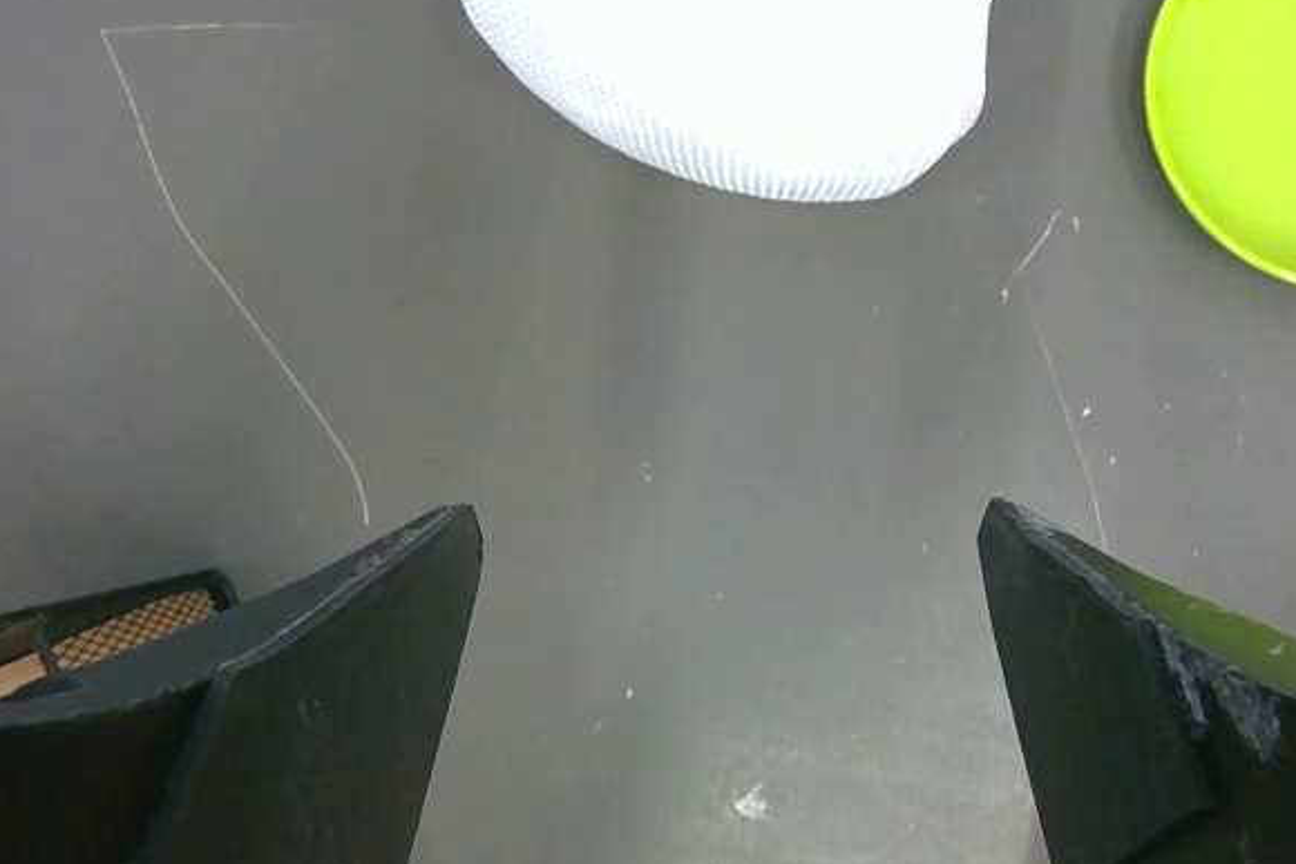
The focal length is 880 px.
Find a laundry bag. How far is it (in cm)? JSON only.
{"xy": [760, 34], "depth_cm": 23.3}
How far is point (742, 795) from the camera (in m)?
0.336
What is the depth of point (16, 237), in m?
0.366
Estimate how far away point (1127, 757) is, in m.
0.094
